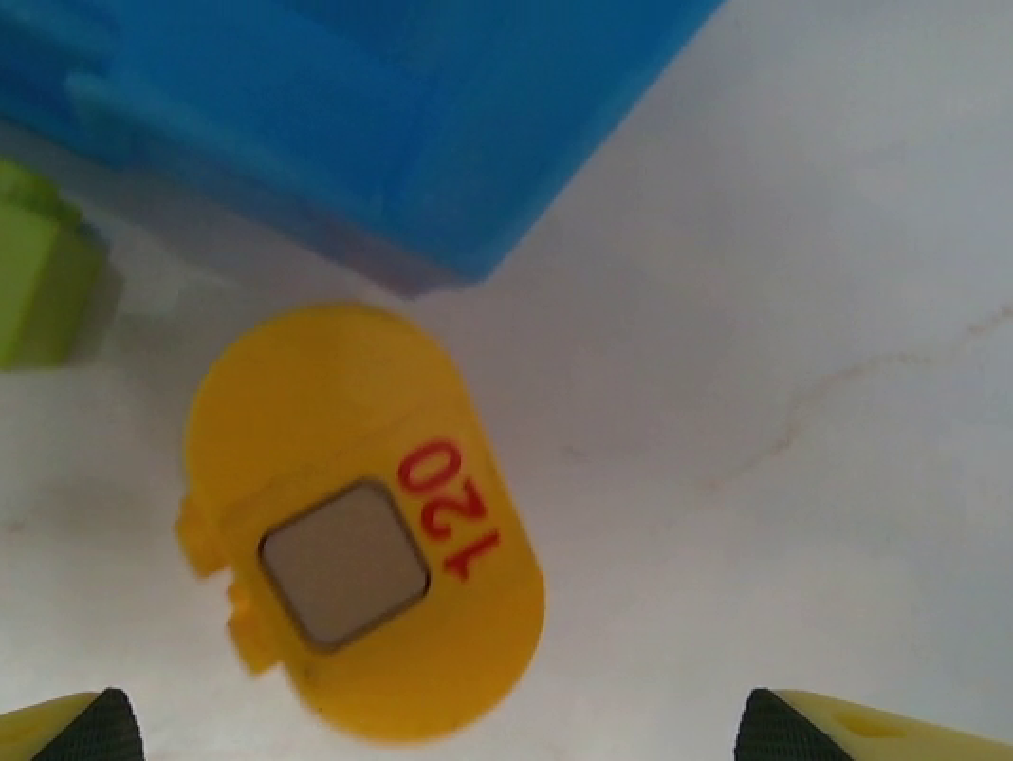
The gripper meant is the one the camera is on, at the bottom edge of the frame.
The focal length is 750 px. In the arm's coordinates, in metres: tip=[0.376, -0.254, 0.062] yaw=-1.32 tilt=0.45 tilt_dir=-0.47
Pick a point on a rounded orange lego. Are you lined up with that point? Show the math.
Rounded orange lego: pixel (361, 526)
Going straight down, the gripper lands at: (410, 690)
Offset right in the picture ≈ -0.006 m
Offset up in the picture ≈ 0.024 m
Picture right, in the arm's axes = (cos(yaw), sin(yaw)) = (cos(-1.32), sin(-1.32)) = (0.248, -0.969)
Picture up, in the arm's axes = (-sin(yaw), cos(yaw)) = (0.969, 0.248)
Move = offset right × picture right + offset up × picture up = -0.006 × (0.248, -0.969) + 0.024 × (0.969, 0.248) = (0.022, 0.012) m
Target = tip + move = (0.376, -0.254) + (0.022, 0.012) = (0.398, -0.242) m
Distance to move = √(0.022² + 0.012²) = 0.025 m
Lined up (within 0.02 m)? 0.025 ≥ 0.02, so no
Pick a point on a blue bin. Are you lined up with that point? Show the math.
Blue bin: pixel (384, 109)
Going straight down, the gripper lands at: (410, 690)
Offset right in the picture ≈ -0.009 m
Offset up in the picture ≈ 0.068 m
Picture right, in the arm's axes = (cos(yaw), sin(yaw)) = (cos(-1.32), sin(-1.32)) = (0.248, -0.969)
Picture up, in the arm's axes = (-sin(yaw), cos(yaw)) = (0.969, 0.248)
Move = offset right × picture right + offset up × picture up = -0.009 × (0.248, -0.969) + 0.068 × (0.969, 0.248) = (0.064, 0.026) m
Target = tip + move = (0.376, -0.254) + (0.064, 0.026) = (0.440, -0.228) m
Distance to move = √(0.064² + 0.026²) = 0.069 m
Lined up (within 0.02 m)? 0.069 ≥ 0.02, so no
